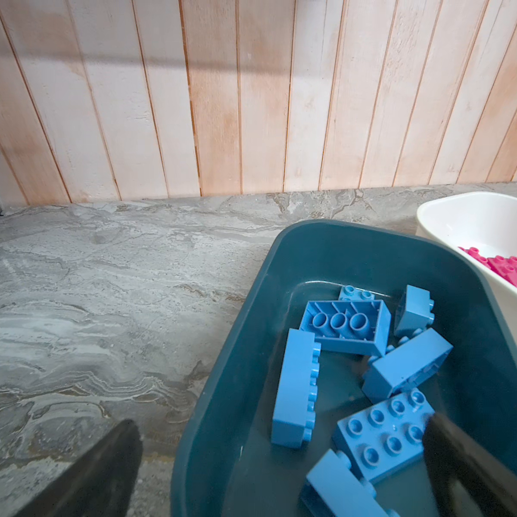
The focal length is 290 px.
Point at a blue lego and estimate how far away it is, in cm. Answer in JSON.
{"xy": [294, 415], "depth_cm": 16.8}
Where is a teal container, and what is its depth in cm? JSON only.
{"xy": [236, 474], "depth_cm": 16.8}
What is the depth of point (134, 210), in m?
0.39
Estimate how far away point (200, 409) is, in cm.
13.3
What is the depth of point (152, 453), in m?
0.18
